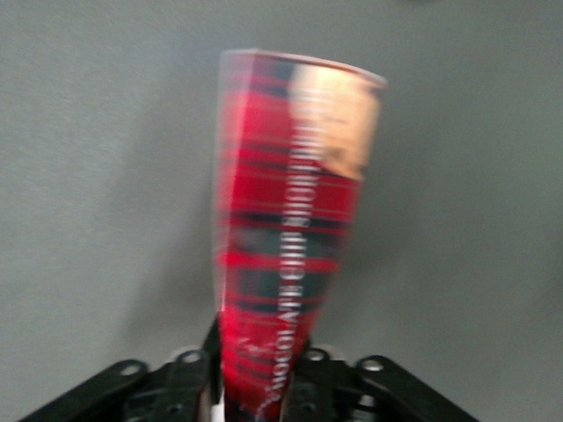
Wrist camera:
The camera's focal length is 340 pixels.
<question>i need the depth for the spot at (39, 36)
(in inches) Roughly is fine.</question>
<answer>In this image, the depth of the spot at (39, 36) is roughly 6 inches.</answer>
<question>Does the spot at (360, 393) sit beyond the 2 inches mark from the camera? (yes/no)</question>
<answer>Yes.</answer>
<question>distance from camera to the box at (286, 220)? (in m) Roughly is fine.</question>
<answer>The distance between the lens and the box at (286, 220) is 0.12 metres.</answer>
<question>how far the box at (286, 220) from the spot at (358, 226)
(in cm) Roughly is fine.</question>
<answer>Straight-line distance, the box at (286, 220) to the spot at (358, 226): 10 centimetres.</answer>
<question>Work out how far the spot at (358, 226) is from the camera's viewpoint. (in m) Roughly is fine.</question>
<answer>The estimated depth of the spot at (358, 226) from the camera is 0.21 metres.</answer>
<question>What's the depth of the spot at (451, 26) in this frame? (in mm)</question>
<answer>Looking through the camera, the spot at (451, 26) is about 197 millimetres away.</answer>
